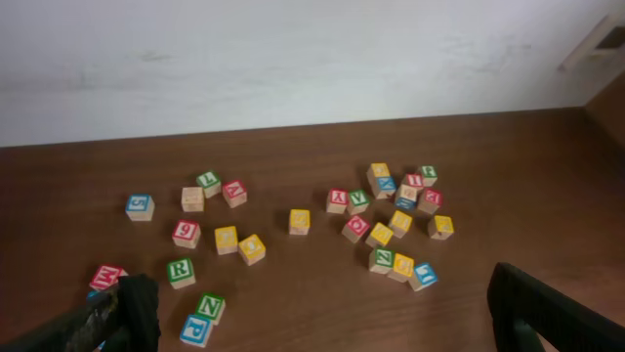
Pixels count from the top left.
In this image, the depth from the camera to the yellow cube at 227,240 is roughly 476 mm.
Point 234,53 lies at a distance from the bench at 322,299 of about 409 mm.
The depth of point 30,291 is 421 mm.
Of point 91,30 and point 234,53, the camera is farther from point 234,53.
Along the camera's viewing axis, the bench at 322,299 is 476 mm out.
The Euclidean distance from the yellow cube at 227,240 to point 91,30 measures 344 mm.
